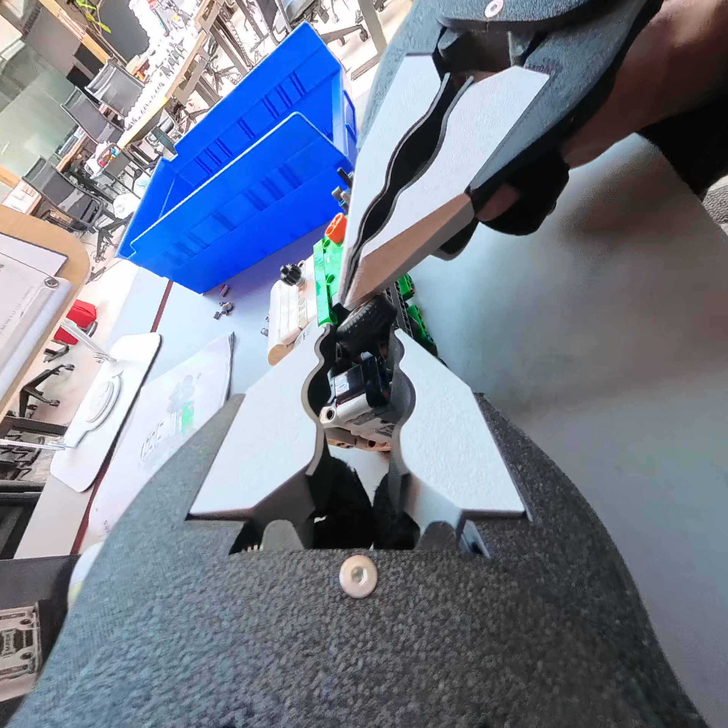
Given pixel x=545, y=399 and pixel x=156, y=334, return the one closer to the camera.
pixel x=545, y=399
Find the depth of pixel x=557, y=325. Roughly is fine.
7 in
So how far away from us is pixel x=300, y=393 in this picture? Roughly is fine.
4 in
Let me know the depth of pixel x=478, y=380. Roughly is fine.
8 in
